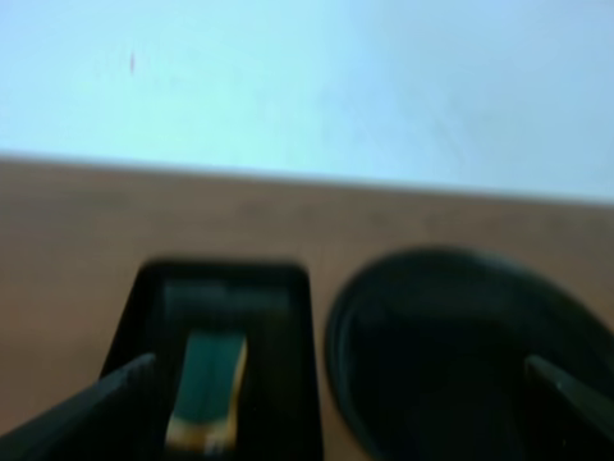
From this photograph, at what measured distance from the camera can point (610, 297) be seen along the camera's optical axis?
0.554 metres

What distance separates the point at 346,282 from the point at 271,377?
163 millimetres

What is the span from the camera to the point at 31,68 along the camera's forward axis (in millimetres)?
590

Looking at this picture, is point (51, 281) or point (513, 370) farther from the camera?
point (51, 281)

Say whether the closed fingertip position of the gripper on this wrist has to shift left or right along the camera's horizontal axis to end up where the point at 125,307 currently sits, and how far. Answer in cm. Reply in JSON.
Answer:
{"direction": "left", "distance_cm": 19.0}

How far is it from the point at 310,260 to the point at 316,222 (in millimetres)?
87

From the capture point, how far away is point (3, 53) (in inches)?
22.76

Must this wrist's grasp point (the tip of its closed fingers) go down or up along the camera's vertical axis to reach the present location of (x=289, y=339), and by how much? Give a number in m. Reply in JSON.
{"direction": "down", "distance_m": 0.085}

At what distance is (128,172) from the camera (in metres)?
0.687

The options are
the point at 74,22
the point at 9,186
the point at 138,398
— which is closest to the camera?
the point at 138,398

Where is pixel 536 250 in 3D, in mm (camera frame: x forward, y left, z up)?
(624, -361, -31)

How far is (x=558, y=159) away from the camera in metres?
0.711

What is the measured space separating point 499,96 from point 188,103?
477 mm

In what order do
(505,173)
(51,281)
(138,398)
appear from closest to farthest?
(138,398) < (51,281) < (505,173)

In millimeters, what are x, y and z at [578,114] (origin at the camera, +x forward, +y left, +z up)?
(657, -456, 194)

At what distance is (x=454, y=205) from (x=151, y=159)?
50.7cm

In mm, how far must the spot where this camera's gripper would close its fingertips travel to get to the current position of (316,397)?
312

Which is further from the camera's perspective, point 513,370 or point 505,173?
point 505,173

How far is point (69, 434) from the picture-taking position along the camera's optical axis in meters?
0.066

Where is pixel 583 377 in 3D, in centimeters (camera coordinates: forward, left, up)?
(44.4, -31.5, -16.7)

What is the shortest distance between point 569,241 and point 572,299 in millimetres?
175

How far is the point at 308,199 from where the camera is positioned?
2.207 ft

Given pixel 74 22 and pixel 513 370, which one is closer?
pixel 513 370

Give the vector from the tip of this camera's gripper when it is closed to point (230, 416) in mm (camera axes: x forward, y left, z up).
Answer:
(268, 72, -127)

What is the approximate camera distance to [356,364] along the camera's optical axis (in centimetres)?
43.8

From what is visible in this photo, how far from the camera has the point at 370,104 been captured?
0.633 metres

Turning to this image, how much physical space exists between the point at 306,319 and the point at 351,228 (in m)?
0.201
